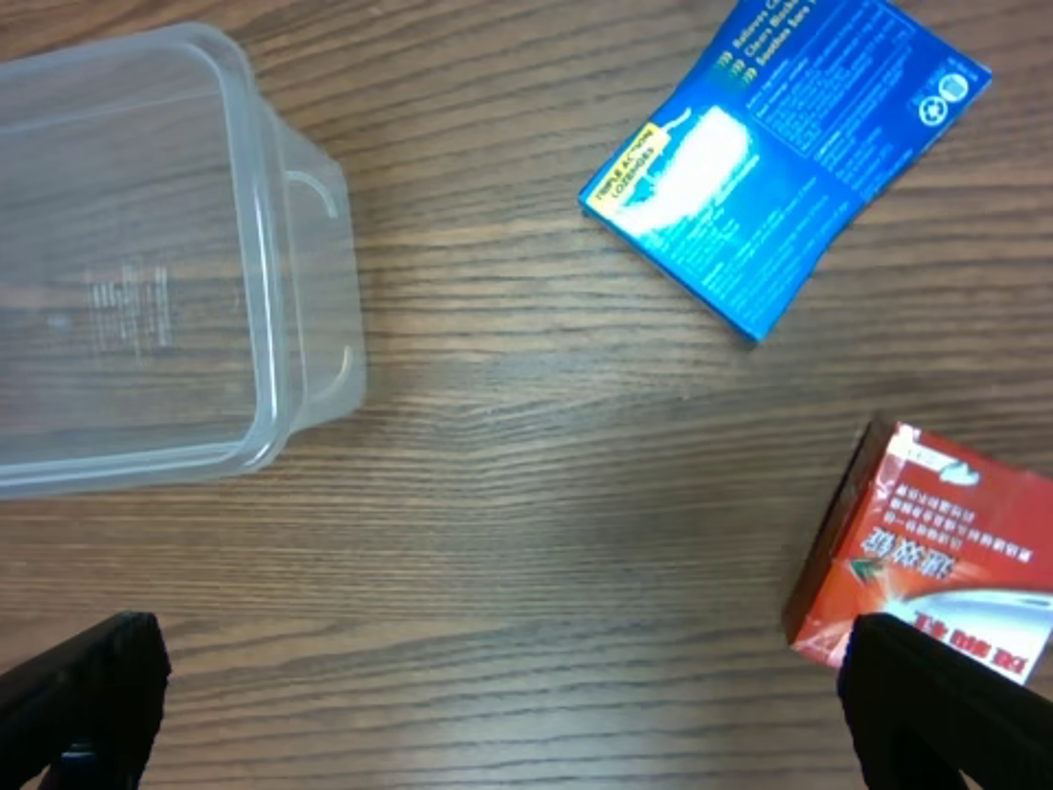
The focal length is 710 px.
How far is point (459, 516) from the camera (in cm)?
29.7
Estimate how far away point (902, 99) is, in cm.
22.8
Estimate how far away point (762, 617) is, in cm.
27.4
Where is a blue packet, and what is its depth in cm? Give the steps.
Pixel: (823, 91)
Endpoints: (697, 64), (865, 205)
Size in pixels = √((865 - 697)² + (205 - 64)²) = 219 px
Actual size ≈ 7.3 cm
Distance from the camera = focal length · actual size / size in pixels = 710 · 7.3 / 219 = 23.7 cm
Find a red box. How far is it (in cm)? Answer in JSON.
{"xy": [961, 538], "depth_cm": 22.7}
